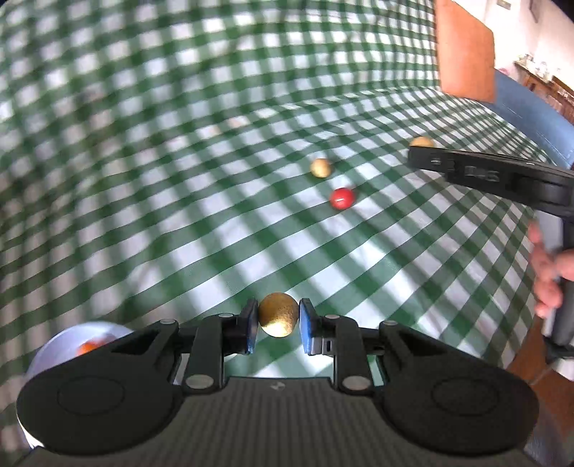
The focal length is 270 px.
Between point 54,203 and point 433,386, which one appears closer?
point 433,386

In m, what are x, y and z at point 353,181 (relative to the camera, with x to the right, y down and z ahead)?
(0.108, -0.086, 0.378)

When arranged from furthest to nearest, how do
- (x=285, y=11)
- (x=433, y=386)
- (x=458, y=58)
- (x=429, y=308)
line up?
(x=458, y=58)
(x=285, y=11)
(x=429, y=308)
(x=433, y=386)

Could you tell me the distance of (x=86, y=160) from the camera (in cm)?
36.0

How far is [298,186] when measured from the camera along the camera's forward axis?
14.30 inches

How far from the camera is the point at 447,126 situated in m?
0.528

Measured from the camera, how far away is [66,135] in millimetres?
320

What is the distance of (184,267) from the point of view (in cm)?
27.9

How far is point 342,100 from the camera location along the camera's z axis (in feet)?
1.683

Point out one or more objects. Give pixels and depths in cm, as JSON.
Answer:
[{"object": "golden fruit", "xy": [278, 314], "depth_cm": 13.2}]

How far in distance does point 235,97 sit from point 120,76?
22.4 centimetres

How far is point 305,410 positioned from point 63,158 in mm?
507

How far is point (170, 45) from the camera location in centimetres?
34.2

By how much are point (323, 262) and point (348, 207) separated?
0.095 meters

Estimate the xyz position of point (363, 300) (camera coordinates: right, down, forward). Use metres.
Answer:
(0.087, 0.062, 0.262)

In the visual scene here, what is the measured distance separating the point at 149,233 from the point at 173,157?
0.159 metres

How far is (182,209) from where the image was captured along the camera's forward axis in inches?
12.99

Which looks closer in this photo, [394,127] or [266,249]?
[266,249]
